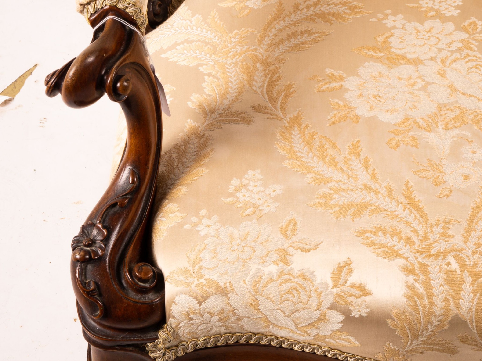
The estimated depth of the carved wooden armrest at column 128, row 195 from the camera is 48.9in.
